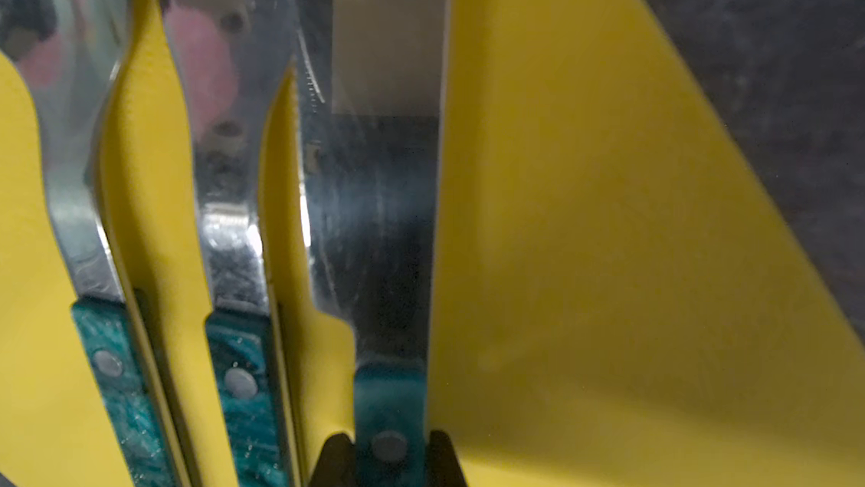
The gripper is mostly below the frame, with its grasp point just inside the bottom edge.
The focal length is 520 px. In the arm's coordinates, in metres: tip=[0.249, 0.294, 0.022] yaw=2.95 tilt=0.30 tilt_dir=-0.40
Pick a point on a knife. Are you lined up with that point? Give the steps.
Knife: pixel (391, 28)
Where the gripper would land: (385, 471)
Gap right in the image ~ 0.001 m
Gap up in the image ~ 0.075 m
Image right, in the arm's axes = (cos(yaw), sin(yaw)) = (cos(2.95), sin(2.95)) = (-0.982, 0.190)
Image up, in the arm's axes = (-sin(yaw), cos(yaw)) = (-0.190, -0.982)
Move = gap right * image right + gap up * image up = 0.001 * (-0.982, 0.190) + 0.075 * (-0.190, -0.982) = (-0.015, -0.073) m
Target = tip + move = (0.249, 0.294) + (-0.015, -0.073) = (0.234, 0.221) m
Length of the move = sqrt((-0.015)**2 + (-0.073)**2) = 0.075 m
Lined up (within 0.02 m)? 0.075 >= 0.02, so no
